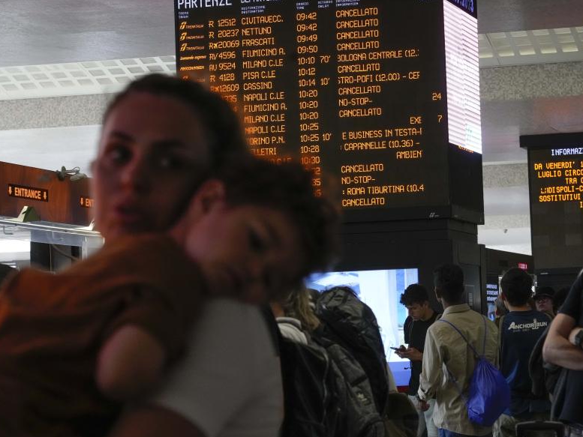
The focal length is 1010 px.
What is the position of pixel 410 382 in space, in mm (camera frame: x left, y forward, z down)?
(-864, 7299, 1191)

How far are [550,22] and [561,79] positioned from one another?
113 inches

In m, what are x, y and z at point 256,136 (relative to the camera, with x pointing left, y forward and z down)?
(0.25, 7.18, -0.58)

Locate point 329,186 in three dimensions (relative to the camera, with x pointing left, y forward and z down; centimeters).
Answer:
(-4, 118, -4)

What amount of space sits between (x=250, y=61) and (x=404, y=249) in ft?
5.65

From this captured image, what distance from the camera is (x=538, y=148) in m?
13.5

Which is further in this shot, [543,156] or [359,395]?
[543,156]

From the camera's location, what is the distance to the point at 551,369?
383 cm

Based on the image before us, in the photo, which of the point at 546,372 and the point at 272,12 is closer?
the point at 546,372

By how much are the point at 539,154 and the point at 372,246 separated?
6869mm

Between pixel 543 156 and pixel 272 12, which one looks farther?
pixel 543 156

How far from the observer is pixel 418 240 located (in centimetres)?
702

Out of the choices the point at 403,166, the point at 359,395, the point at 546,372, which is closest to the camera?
the point at 359,395

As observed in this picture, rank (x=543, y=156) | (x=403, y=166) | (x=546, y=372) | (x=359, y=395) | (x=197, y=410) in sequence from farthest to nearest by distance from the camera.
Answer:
(x=543, y=156)
(x=403, y=166)
(x=546, y=372)
(x=359, y=395)
(x=197, y=410)

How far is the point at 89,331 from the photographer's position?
888 millimetres

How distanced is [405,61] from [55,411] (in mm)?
6335

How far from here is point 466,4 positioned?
7.43m

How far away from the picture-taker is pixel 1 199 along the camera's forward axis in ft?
33.1

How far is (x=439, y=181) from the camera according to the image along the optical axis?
6.90 metres

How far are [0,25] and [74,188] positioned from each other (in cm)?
251

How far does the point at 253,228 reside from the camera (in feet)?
3.26

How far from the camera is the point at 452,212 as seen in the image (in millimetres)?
6893

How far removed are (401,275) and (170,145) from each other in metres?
6.27
